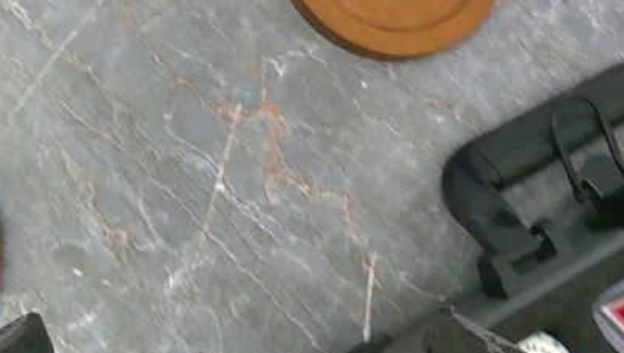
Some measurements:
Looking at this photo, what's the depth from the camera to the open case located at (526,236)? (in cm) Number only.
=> 28.3
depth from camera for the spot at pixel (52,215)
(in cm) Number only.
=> 26.5
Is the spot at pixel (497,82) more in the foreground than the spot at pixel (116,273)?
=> No.
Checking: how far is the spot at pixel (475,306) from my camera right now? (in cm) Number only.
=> 27.9
